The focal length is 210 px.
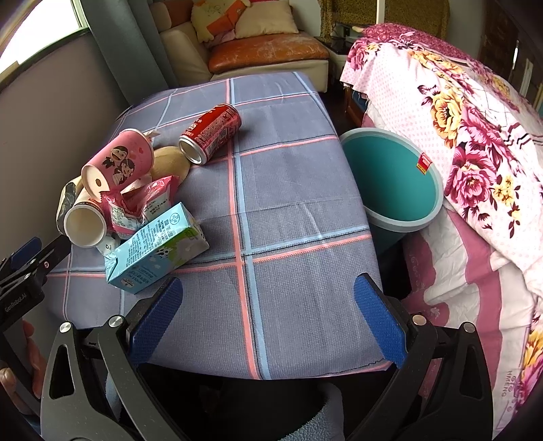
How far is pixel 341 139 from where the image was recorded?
1.200 feet

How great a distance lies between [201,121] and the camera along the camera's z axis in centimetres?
26.7

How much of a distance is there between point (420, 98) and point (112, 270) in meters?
0.608

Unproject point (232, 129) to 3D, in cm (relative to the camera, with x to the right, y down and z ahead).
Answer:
(-5.5, -14.1, 30.3)

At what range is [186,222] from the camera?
0.189 meters

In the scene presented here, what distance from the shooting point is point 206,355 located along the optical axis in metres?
0.174

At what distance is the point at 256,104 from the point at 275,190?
8.74 inches

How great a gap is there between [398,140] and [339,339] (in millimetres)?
408

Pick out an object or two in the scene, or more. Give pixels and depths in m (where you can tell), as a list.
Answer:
- teal bin (390, 179): 0.441 m
- carton (156, 251): 0.183 m
- can (212, 132): 0.271 m
- floral pink cover (475, 142)

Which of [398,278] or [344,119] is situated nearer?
[398,278]

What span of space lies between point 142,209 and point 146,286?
0.093 metres

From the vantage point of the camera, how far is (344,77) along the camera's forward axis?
600mm

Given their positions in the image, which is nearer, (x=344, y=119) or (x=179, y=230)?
(x=179, y=230)

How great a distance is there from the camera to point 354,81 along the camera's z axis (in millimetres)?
576

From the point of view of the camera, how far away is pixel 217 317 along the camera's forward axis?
0.194 metres

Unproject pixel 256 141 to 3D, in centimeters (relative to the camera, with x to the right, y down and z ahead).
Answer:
(-1.8, -12.1, 31.0)

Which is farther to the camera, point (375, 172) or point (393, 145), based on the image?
point (375, 172)

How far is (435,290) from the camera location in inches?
11.56
